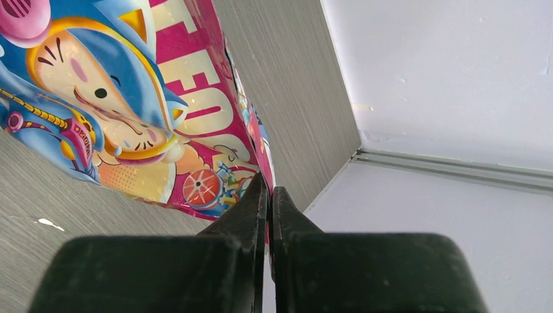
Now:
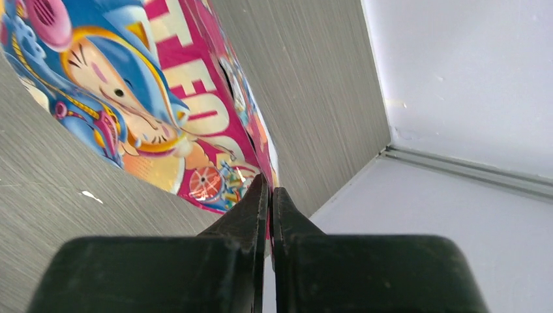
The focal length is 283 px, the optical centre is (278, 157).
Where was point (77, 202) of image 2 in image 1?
[32, 232]
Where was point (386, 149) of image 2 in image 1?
[357, 152]
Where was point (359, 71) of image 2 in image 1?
[327, 77]
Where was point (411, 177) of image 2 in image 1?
[383, 177]
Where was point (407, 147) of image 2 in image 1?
[377, 149]
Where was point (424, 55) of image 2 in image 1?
[386, 59]
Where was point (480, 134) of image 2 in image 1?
[443, 131]
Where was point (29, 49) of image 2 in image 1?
out of view
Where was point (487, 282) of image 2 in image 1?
hidden
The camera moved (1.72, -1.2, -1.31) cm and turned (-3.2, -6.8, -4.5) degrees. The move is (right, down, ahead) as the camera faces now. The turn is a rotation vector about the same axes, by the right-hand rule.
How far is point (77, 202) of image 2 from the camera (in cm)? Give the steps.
Match in image 1: (32, 232)
Lens distortion: small
With the camera's turn undone = (32, 232) rotated by (3.2, 6.8, 4.5) degrees = (84, 193)
Parallax in y = 193 - 202 = -9 px, too small to triangulate
Depth by eye ≈ 34.2 cm
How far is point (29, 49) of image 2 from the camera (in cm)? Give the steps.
Match in image 1: out of view, so can't triangulate
Depth by eye ≈ 16.9 cm
